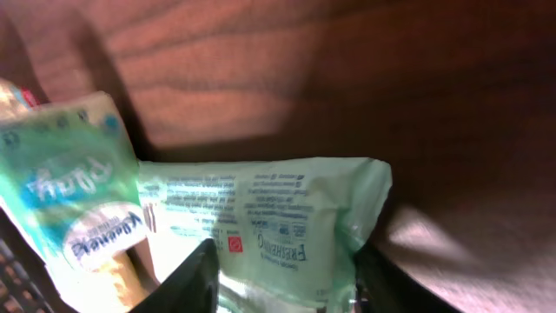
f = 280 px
Along the viewing direction, how far away is the surface at (141, 190), in inches?
Answer:
5.0 inches
Which would the camera see as farther away: the surface at (298, 77) or the surface at (32, 107)?
Answer:
the surface at (32, 107)
Camera-to-surface at (359, 54) range, in inches?
Answer:
2.7 inches
